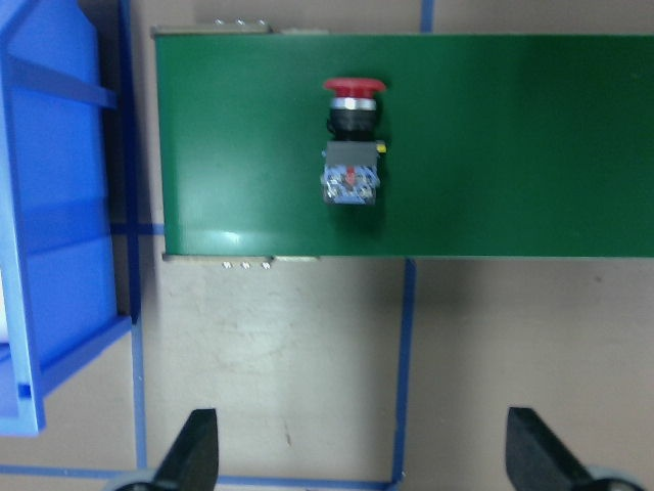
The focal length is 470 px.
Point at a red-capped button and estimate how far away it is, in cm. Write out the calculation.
Location: (348, 87)
Edges: (324, 85), (384, 89)
Apparent span = sqrt((384 - 324)^2 + (89 - 85)^2) = 60 px
Actual span ≈ 4.0 cm
Distance = focal length * actual span / apparent span = 470 * 4.0 / 60 = 31.3 cm
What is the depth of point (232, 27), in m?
0.31
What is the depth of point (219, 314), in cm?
42.0
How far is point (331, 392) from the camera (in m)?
0.43
